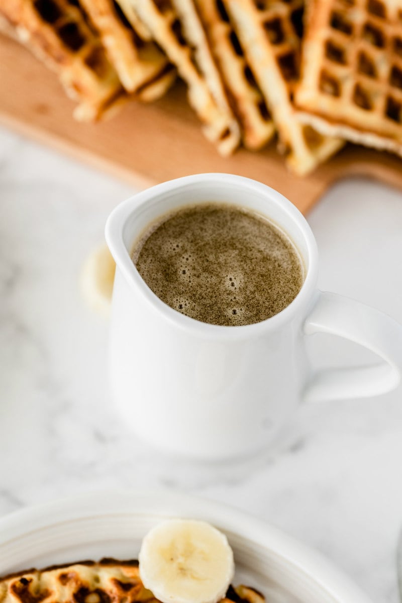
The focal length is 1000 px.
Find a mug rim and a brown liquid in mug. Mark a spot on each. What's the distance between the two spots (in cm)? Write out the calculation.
Mug rim: at (166, 309), depth ≈ 30.6 cm
Brown liquid in mug: at (220, 265), depth ≈ 33.5 cm
Gap across the image ≈ 2.2 cm
Depth gap = 33.5 - 30.6 = 2.9 cm
Straight-line distance = √(gap across the image² + depth gap²) = √(2.2² + 2.9²) = 3.6 cm
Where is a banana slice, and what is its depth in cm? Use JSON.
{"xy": [98, 280], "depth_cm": 41.9}
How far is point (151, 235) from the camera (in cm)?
33.7
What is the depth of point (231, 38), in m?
0.46
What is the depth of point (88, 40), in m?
0.47
